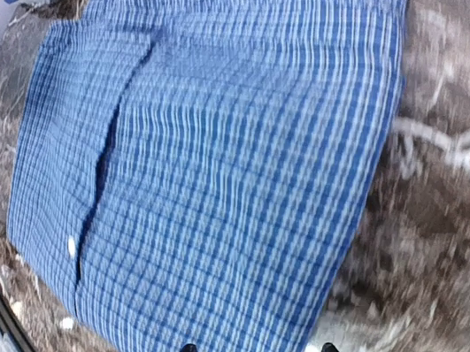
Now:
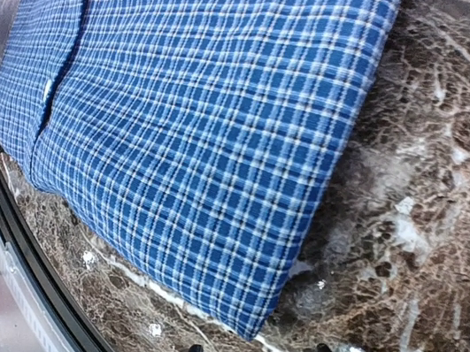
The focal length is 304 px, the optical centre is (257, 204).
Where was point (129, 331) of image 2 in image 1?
out of view
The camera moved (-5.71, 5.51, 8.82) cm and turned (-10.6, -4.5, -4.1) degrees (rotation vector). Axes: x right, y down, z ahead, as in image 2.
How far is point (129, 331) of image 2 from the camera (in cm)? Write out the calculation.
Match in image 1: out of view, so can't triangulate
Depth ≈ 16.3 cm
